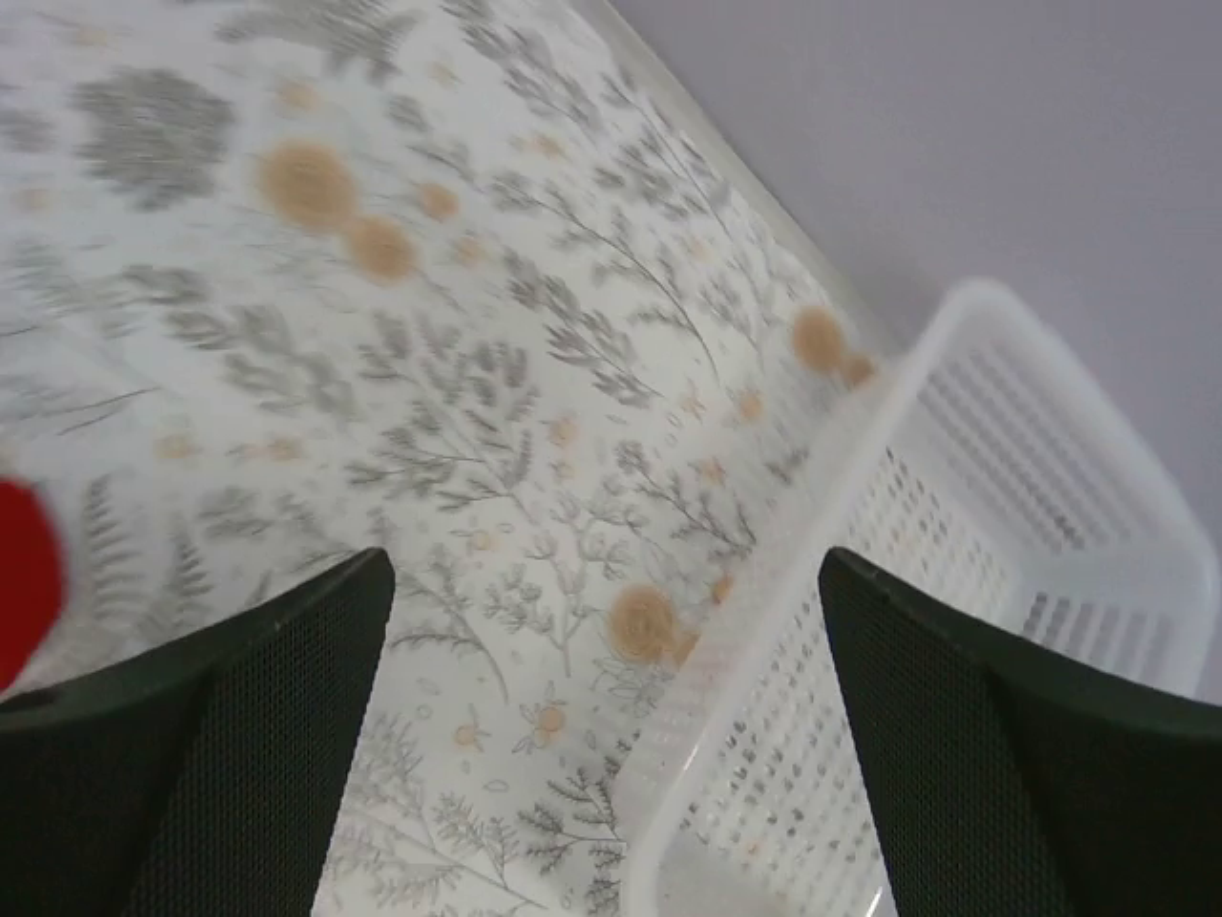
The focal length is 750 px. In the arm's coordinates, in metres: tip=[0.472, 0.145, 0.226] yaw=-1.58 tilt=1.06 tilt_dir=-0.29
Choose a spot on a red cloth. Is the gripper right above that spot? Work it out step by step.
Red cloth: pixel (31, 564)
Where the gripper would land: (401, 561)
Offset right in the image ≈ -0.137 m
Offset up in the image ≈ -0.002 m
Image right, in the arm's axes = (cos(yaw), sin(yaw)) = (cos(-1.58), sin(-1.58)) = (-0.009, -1.000)
Image up, in the arm's axes = (-sin(yaw), cos(yaw)) = (1.000, -0.009)
Move = offset right × image right + offset up × image up = -0.137 × (-0.009, -1.000) + (-0.002) × (1.000, -0.009) = (-0.001, 0.137) m
Target = tip + move = (0.472, 0.145) + (-0.001, 0.137) = (0.471, 0.282) m
Distance to move = √((-0.001)² + 0.137²) = 0.137 m
Lined up (within 0.02 m)? 0.137 ≥ 0.02, so no
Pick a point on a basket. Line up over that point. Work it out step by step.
Basket: pixel (982, 469)
Where the gripper would land: (401, 561)
Offset right in the image ≈ 0.336 m
Offset up in the image ≈ 0.055 m
Image right, in the arm's axes = (cos(yaw), sin(yaw)) = (cos(-1.58), sin(-1.58)) = (-0.009, -1.000)
Image up, in the arm's axes = (-sin(yaw), cos(yaw)) = (1.000, -0.009)
Move = offset right × image right + offset up × image up = 0.336 × (-0.009, -1.000) + 0.055 × (1.000, -0.009) = (0.052, -0.336) m
Target = tip + move = (0.472, 0.145) + (0.052, -0.336) = (0.524, -0.191) m
Distance to move = √(0.052² + (-0.336)²) = 0.340 m
Lined up before moving (within 0.02 m)? 0.340 ≥ 0.02, so no
